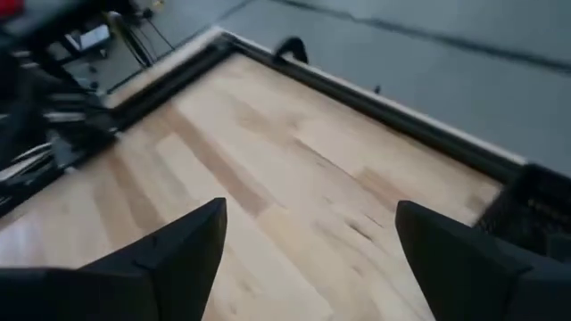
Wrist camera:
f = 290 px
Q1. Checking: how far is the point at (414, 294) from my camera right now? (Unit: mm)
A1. Approximately 278 millimeters.

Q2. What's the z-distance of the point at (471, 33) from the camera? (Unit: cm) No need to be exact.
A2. Close to 166 centimeters.

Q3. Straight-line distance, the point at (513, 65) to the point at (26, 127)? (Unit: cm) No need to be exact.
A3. They're about 184 centimeters apart.

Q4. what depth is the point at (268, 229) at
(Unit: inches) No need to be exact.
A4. Roughly 14 inches from the viewpoint.

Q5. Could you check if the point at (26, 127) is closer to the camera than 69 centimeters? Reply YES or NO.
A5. YES

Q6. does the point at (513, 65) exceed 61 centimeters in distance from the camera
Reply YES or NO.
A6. YES

